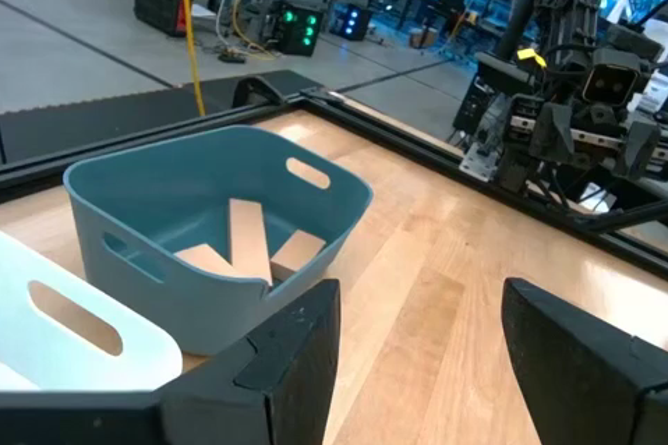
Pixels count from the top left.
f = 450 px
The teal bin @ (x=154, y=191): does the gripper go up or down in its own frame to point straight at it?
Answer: down
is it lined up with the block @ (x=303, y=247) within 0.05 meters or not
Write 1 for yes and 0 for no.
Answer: 0
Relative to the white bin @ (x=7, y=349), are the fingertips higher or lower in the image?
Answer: higher
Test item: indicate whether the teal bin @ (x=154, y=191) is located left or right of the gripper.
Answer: left
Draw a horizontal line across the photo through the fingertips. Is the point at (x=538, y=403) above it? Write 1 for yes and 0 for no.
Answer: 0
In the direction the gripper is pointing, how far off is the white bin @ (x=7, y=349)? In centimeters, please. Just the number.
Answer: 9.7
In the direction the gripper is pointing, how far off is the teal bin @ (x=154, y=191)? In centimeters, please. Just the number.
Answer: 23.5
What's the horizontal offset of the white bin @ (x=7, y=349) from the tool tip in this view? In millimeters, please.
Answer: 200 left
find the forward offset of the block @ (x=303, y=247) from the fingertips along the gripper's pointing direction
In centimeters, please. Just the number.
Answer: 27.4
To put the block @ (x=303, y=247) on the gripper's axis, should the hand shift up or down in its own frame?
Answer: down
